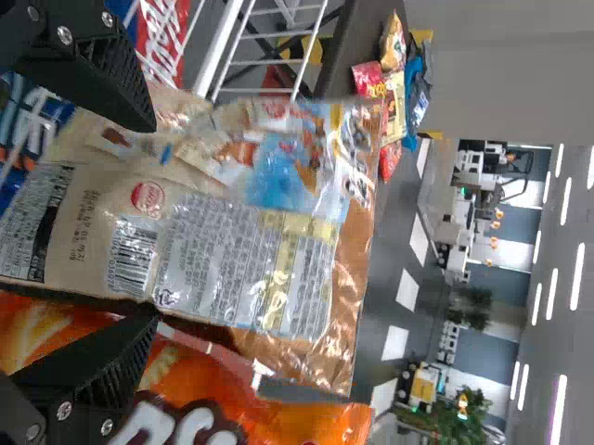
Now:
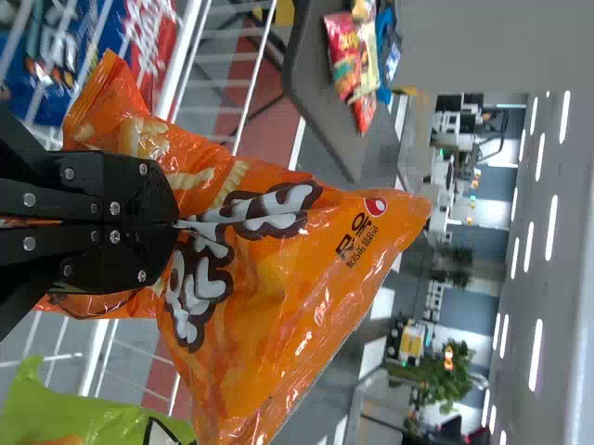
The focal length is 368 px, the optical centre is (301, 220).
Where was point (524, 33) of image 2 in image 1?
[559, 86]
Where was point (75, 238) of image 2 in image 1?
out of view
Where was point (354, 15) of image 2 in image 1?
[383, 64]
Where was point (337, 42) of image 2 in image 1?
[364, 92]
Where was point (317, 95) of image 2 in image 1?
hidden
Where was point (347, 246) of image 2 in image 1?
out of view
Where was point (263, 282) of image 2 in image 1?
out of view
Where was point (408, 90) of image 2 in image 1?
[432, 134]
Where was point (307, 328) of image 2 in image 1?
out of view
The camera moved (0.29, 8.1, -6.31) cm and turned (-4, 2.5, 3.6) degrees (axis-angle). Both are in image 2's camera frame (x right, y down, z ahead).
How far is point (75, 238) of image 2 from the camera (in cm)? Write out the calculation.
Same point in image 1: out of view, so can't triangulate
Depth ≈ 11.9 cm
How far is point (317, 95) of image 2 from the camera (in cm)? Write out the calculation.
Same point in image 1: hidden, so can't triangulate
Depth ≈ 107.8 cm
